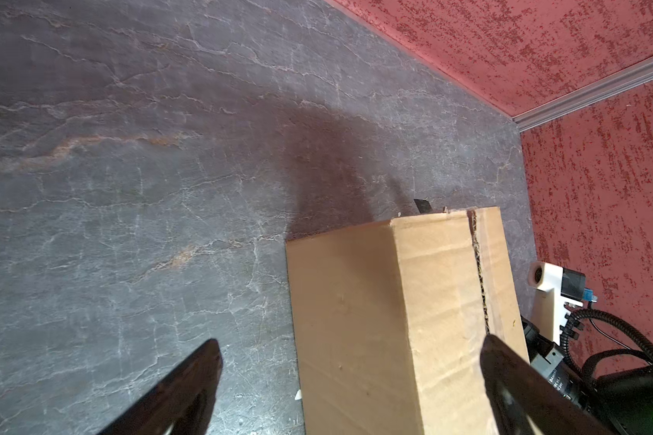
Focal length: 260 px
the box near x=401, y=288 lateral offset from jaws:
3.0 cm to the right
the box distance from lens:
14.8 cm
